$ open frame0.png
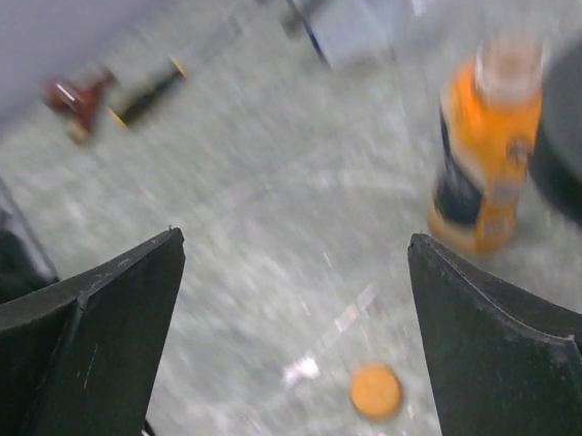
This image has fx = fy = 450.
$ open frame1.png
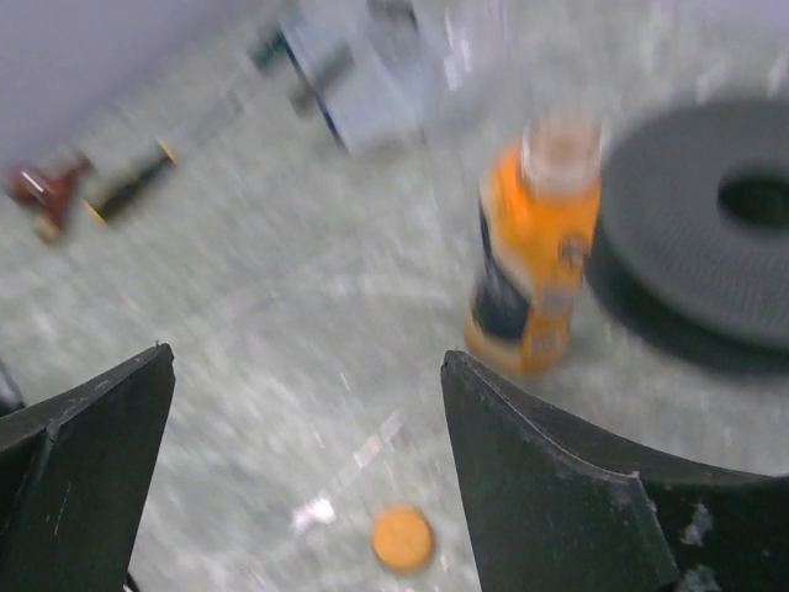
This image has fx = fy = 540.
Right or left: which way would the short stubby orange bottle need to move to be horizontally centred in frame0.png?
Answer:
left
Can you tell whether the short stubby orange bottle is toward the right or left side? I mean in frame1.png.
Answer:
right
